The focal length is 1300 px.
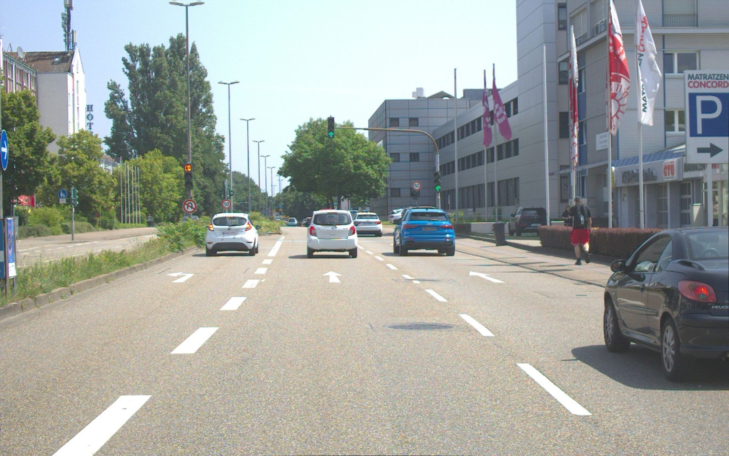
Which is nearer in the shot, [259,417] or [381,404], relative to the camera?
[259,417]

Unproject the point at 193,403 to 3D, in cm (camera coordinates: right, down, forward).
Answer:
(-133, 141, 1026)

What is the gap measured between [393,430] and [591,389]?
2844 mm

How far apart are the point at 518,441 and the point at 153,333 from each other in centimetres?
798

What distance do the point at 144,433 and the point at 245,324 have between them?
825 cm

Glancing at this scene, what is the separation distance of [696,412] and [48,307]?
12.2 meters

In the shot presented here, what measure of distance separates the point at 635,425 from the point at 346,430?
2177 millimetres

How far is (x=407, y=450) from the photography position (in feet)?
27.4

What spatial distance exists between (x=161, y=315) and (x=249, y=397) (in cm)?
811

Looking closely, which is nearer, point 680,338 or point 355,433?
point 355,433

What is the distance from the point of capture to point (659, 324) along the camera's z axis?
12399 mm

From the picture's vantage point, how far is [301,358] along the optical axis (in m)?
13.3

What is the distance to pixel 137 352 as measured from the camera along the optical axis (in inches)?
543

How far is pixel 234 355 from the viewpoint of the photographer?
13.6 meters

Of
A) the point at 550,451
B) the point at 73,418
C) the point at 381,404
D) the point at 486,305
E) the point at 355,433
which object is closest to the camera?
the point at 550,451

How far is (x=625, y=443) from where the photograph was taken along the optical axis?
8.70 metres

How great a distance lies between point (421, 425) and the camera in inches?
368

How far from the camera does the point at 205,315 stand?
18.6m

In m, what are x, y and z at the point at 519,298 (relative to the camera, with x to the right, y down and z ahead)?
(2.75, 1.29, 22.73)

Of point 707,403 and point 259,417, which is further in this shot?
point 707,403

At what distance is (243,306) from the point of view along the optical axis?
66.6ft

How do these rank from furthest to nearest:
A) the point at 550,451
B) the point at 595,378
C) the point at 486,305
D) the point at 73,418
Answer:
1. the point at 486,305
2. the point at 595,378
3. the point at 73,418
4. the point at 550,451

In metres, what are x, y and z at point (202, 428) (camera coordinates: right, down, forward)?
(-1.11, 1.42, 9.07)
